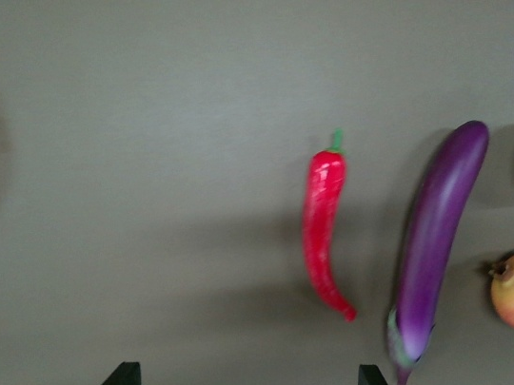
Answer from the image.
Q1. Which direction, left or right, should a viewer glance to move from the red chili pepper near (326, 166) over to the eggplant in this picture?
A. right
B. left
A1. A

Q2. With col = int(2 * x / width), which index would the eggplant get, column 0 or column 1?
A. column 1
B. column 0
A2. A

